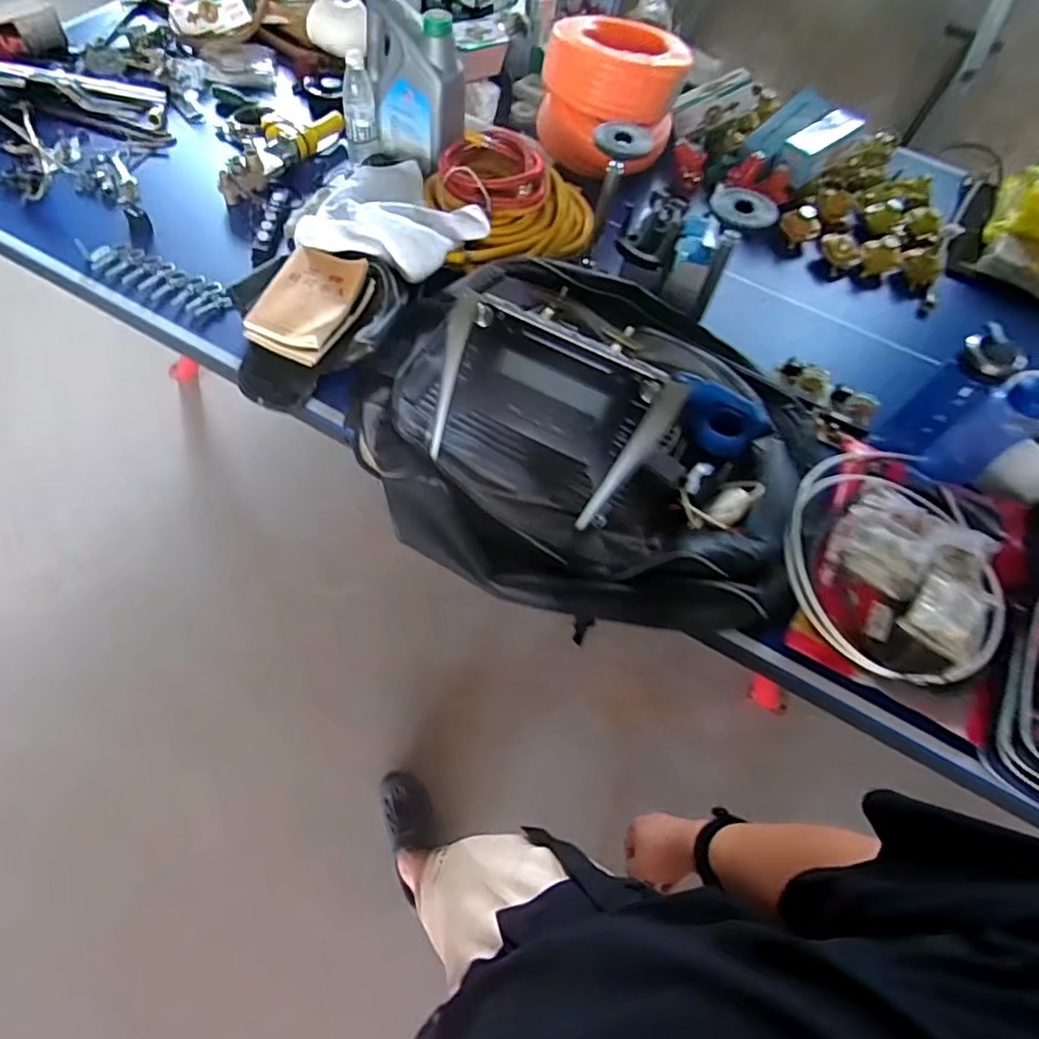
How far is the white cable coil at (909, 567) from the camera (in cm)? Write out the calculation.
Endpoints: (894, 453), (894, 680)
Real size ~ 33.5 cm
Apparent size = 680 - 453 = 227 px
Focal length ~ 580 px
Distance = focal length * real size / apparent size = 580 * 33.5 / 227 = 85.6 cm
